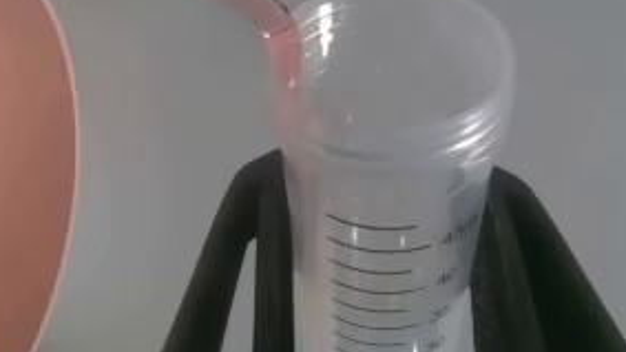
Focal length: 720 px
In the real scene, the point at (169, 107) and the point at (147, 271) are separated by 3.6 inches, point to point.
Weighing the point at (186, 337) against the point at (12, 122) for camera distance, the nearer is the point at (186, 337).
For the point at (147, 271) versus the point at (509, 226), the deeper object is the point at (147, 271).
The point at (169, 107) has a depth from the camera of 12.6 inches.
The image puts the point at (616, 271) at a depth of 13.3 inches.
